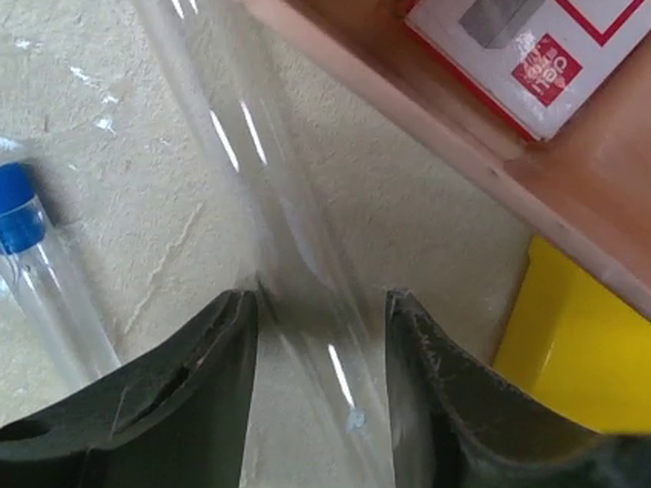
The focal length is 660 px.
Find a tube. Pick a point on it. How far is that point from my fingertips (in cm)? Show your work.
Where the fingertips would meet: pixel (319, 305), depth ~ 14.8 cm
Tube: pixel (29, 252), depth ~ 14.3 cm
Forward = object depth - fingertip depth = 14.3 - 14.8 = -0.5 cm
Right of the fingertips ~ -6.3 cm
Down from the fingertips ~ -1.2 cm
Distance = sqrt(forward**2 + right**2 + down**2) = sqrt((-0.5)**2 + (-6.3)**2 + (-1.2)**2) = 6.4 cm
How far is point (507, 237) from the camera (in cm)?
15.2
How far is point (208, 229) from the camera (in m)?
0.146
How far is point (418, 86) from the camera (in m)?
0.123
